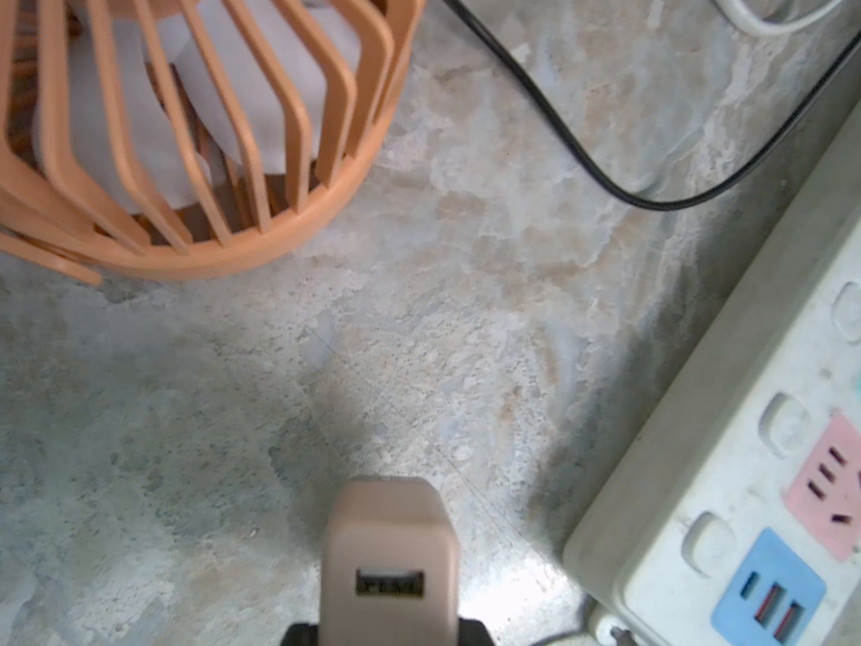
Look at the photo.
> Suppose the power strip at column 675, row 466 gets nudged to the right in the picture; would it end up more centred?
No
> If this image is rotated 90 degrees clockwise, would the power strip at column 675, row 466 end up below or above the gripper?
Below
> If a photographer sorted just the pink USB adapter at column 388, row 555 and the power strip at column 675, row 466 into near and far layers, would the power strip at column 675, row 466 go in the foreground or the background?
The background
> If the arm drove the camera straight at either of the pink USB adapter at column 388, row 555 or the power strip at column 675, row 466 at the same speed, which would leave more time to stop before impact?
The power strip
